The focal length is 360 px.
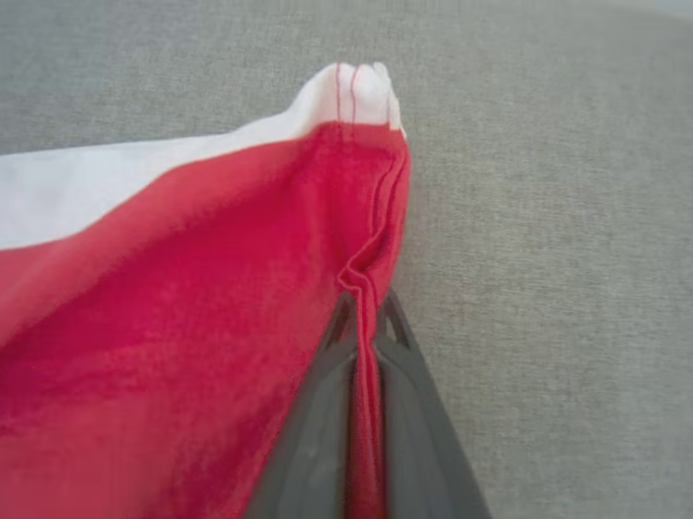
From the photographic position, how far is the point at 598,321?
0.124m

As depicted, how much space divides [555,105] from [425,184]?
77 millimetres

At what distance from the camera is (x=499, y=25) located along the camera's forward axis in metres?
0.177

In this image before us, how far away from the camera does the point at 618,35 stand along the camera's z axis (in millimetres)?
178

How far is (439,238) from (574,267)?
0.054 meters

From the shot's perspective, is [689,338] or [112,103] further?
[112,103]

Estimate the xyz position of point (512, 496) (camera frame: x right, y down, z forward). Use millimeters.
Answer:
(55, 79, 107)

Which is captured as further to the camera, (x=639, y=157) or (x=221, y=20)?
(x=221, y=20)

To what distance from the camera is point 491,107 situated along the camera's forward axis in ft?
0.510

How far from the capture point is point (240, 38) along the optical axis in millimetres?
169

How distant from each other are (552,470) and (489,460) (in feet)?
0.076

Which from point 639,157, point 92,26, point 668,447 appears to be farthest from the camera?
point 92,26

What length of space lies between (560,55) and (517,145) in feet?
0.213

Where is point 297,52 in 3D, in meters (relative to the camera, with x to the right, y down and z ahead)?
(-0.021, -0.092, 0.166)

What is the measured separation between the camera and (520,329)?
123 millimetres

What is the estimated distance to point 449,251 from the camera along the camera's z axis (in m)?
0.132

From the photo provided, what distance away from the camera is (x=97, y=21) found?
173 millimetres

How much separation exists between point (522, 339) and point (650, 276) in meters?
0.063

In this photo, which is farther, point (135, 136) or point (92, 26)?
point (92, 26)

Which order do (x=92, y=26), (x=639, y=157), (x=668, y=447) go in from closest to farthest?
(x=668, y=447) → (x=639, y=157) → (x=92, y=26)

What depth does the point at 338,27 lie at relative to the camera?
0.567 ft

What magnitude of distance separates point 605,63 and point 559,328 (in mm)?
142

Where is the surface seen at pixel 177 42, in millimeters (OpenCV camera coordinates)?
(-74, -95, 167)
